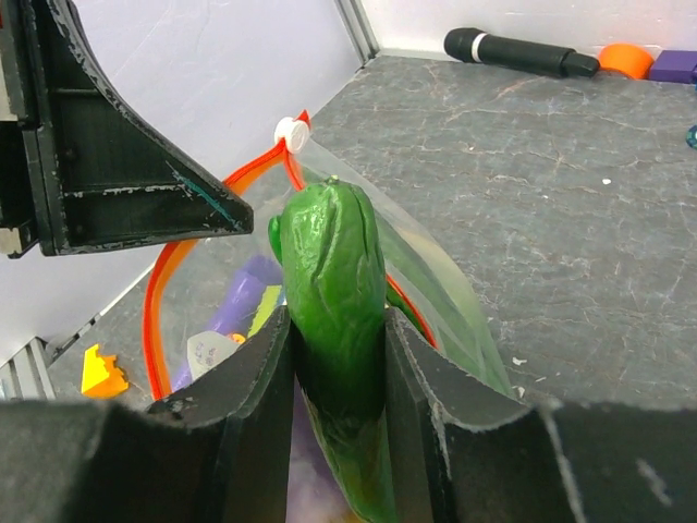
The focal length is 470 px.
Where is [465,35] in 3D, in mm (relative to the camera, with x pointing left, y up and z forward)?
(-162, 312, 648)

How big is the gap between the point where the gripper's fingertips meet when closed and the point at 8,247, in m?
0.12

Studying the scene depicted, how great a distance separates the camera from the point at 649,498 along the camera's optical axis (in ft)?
0.10

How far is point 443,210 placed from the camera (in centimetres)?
50.8

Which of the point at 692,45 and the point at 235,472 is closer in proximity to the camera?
the point at 235,472

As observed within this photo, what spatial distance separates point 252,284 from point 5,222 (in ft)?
1.10

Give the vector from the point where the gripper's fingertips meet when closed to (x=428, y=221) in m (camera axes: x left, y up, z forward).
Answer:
(-0.088, 0.060, 0.358)

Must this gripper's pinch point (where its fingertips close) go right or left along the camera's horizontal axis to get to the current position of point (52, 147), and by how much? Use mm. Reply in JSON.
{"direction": "left", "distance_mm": 105}

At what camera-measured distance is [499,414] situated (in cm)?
6.9

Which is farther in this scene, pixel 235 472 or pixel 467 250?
pixel 467 250

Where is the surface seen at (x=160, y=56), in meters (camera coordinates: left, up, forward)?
(0.262, 0.287, 0.653)

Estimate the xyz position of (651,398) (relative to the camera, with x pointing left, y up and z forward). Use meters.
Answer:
(-0.207, -0.093, 0.319)

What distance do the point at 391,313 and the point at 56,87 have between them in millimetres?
150

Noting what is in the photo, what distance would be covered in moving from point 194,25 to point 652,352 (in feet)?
2.23

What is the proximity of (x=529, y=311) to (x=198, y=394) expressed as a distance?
363 millimetres

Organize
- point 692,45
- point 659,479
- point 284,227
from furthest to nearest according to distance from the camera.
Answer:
point 692,45 → point 284,227 → point 659,479

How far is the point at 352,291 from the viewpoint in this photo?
12.1 centimetres

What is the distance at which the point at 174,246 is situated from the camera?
0.21 meters

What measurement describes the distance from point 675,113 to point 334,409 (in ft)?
1.64

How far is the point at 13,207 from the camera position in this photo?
6.57 inches

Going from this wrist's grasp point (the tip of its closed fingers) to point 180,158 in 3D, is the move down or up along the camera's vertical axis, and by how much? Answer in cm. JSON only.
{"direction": "up", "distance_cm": 6.1}

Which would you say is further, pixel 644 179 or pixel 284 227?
pixel 644 179

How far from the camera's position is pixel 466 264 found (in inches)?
17.77

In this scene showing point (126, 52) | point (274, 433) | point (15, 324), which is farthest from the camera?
point (15, 324)

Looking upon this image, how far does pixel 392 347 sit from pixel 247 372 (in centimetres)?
3.5

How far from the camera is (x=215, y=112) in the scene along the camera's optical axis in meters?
0.73

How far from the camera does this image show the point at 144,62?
644 mm
